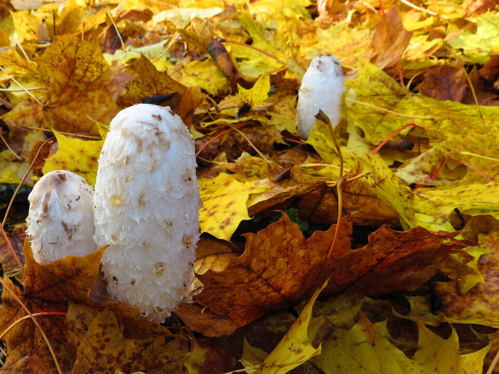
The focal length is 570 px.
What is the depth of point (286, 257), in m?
0.289
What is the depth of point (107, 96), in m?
0.423
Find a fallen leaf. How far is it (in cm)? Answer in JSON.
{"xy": [271, 270], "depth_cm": 28.9}
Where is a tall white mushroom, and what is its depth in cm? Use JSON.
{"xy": [147, 209], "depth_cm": 28.2}
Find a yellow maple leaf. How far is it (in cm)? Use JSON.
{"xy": [75, 157], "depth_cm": 37.0}
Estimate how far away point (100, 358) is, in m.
0.284
